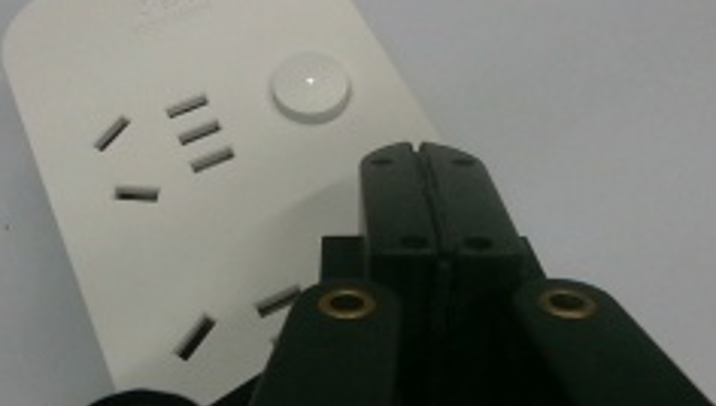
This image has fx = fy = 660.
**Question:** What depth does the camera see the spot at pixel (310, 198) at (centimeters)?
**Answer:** About 11.5 centimeters

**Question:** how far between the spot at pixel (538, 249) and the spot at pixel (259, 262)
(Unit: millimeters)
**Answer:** About 68 millimeters

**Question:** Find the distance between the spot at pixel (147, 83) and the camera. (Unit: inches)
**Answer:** About 4.9 inches

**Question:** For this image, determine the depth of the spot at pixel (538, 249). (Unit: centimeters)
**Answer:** About 14.6 centimeters

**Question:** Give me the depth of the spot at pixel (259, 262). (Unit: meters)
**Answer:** About 0.109 meters

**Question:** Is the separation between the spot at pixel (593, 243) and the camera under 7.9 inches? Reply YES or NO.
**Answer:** YES

